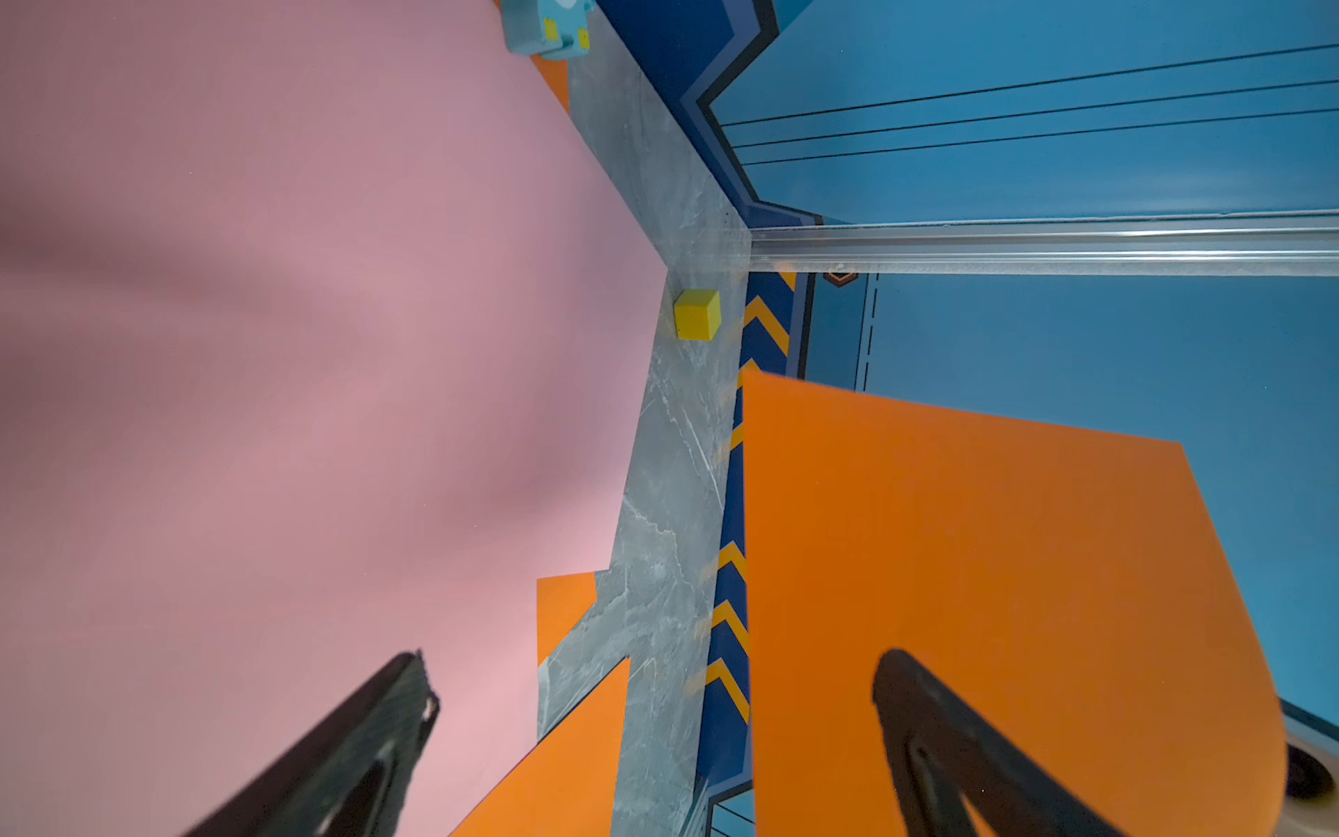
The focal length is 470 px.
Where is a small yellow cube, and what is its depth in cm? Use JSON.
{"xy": [699, 303], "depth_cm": 37.0}
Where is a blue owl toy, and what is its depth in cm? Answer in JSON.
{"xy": [560, 30], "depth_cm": 18.9}
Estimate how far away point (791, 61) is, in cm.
30.4
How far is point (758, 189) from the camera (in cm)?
50.9
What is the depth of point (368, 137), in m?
0.142
